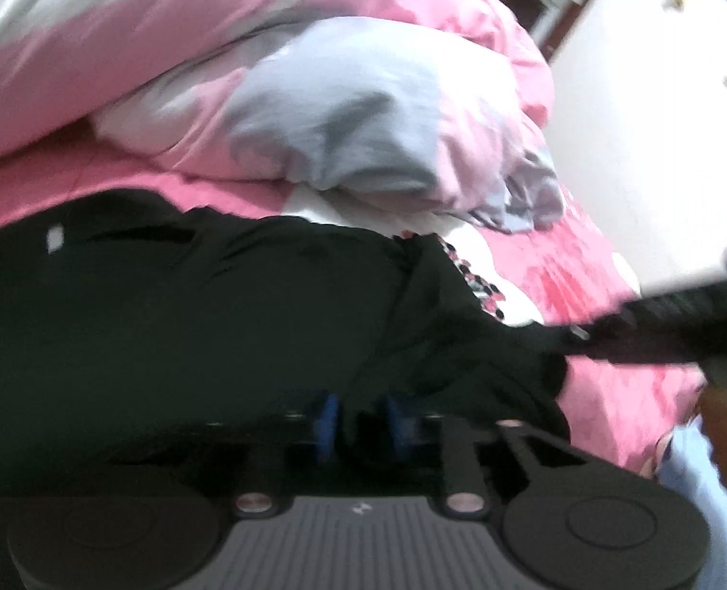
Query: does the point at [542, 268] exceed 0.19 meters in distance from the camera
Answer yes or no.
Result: yes
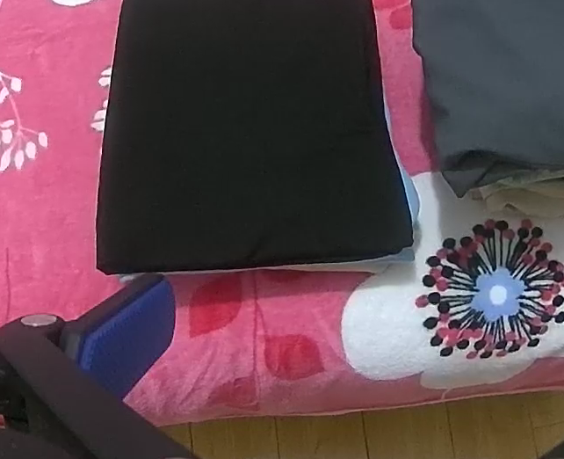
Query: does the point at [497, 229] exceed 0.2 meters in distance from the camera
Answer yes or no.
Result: yes
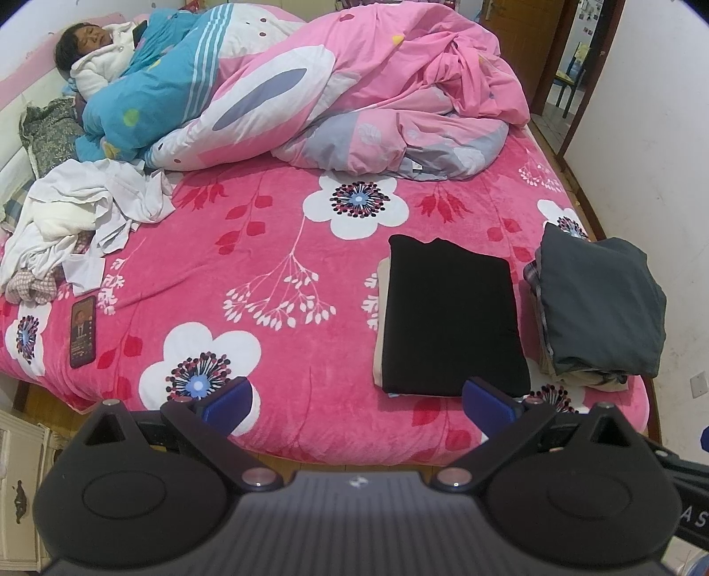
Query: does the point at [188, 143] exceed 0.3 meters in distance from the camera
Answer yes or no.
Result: yes
